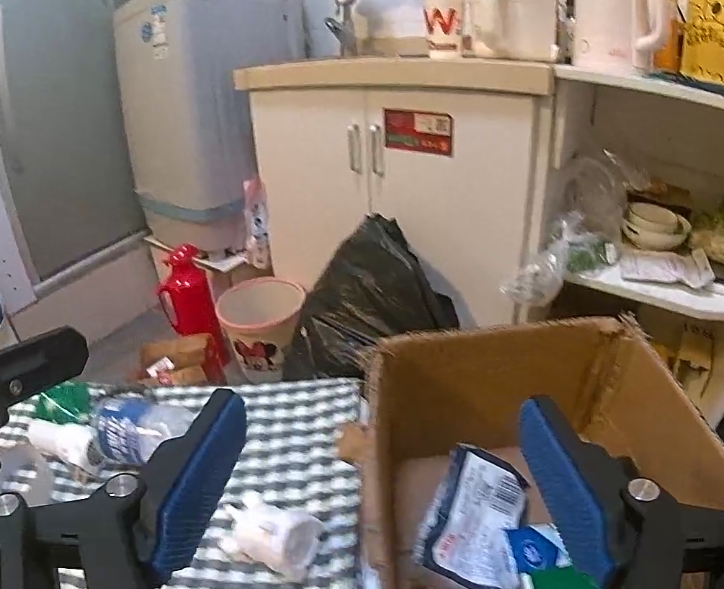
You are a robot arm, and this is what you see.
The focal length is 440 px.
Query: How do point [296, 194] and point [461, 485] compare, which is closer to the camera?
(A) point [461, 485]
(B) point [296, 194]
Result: (A) point [461, 485]
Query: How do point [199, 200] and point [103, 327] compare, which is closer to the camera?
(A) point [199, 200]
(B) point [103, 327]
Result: (A) point [199, 200]
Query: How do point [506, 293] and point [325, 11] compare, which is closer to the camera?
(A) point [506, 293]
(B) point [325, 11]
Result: (A) point [506, 293]
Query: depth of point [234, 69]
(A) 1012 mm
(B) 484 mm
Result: (A) 1012 mm
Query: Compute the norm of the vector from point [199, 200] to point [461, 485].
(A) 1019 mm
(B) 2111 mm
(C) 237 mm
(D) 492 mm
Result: (A) 1019 mm
